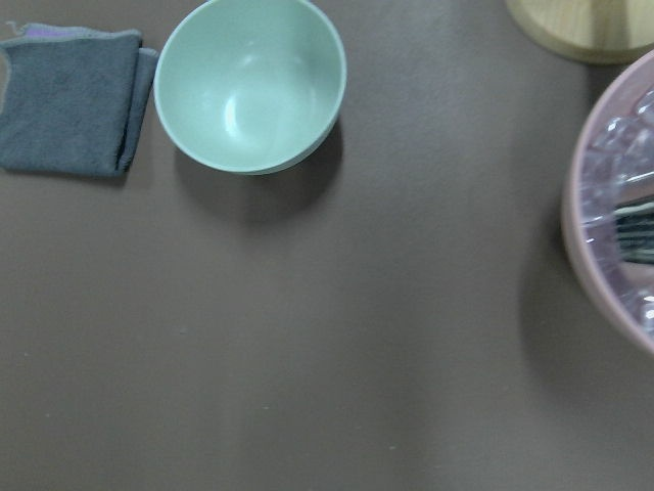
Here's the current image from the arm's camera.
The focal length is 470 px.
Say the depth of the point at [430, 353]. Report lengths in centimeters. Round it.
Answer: 33 cm
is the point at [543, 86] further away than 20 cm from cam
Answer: yep
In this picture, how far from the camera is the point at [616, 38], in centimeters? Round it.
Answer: 33 cm
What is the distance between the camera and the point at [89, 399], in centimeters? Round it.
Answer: 36 cm
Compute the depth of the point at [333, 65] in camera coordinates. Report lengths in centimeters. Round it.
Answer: 33 cm
